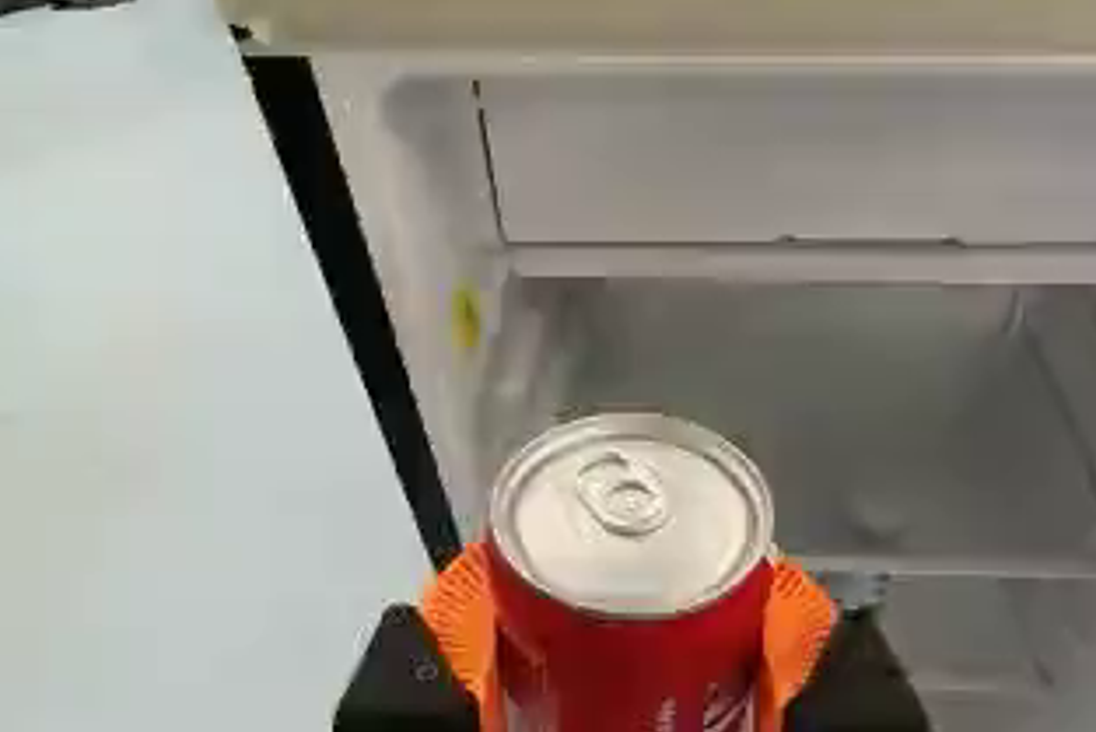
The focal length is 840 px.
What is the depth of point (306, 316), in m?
1.38
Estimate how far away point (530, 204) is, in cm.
36.9
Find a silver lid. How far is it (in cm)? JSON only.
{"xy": [632, 516], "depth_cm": 14.8}
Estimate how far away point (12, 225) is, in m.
1.62
